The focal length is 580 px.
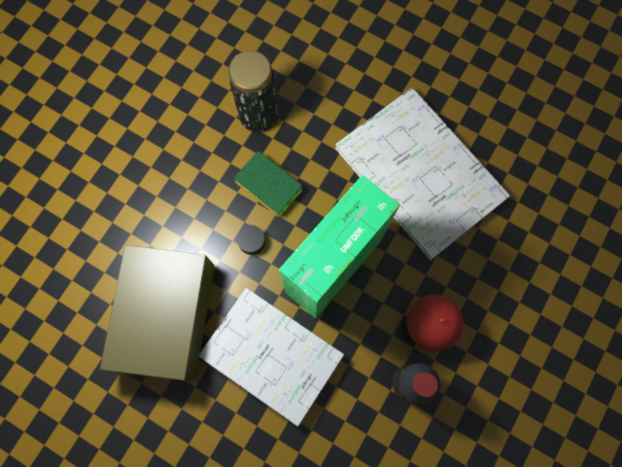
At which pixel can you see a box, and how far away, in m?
(158, 313), 0.799 m

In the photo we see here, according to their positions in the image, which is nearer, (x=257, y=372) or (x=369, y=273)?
(x=257, y=372)

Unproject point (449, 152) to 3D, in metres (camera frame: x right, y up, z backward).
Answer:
(0.222, 0.130, -0.922)

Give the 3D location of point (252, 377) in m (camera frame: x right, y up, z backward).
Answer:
(-0.085, -0.208, -0.829)

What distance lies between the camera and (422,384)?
0.741 metres

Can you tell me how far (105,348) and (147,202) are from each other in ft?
0.806

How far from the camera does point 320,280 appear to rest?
26.71 inches

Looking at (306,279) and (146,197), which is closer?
(306,279)

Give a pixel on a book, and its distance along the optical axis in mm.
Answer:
(271, 356), 836 mm

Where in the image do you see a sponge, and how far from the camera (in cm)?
(268,184), 90.0 cm

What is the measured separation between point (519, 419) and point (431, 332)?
19.7cm

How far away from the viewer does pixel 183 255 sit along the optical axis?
2.685ft

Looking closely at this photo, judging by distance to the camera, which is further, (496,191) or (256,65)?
(496,191)

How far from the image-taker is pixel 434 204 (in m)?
0.902

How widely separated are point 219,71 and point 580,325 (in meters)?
0.707

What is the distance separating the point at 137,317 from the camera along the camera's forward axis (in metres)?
0.798

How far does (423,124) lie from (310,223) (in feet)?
0.802

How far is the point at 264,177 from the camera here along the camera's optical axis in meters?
0.902

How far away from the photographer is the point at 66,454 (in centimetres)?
83.1

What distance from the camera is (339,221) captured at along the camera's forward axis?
27.38 inches
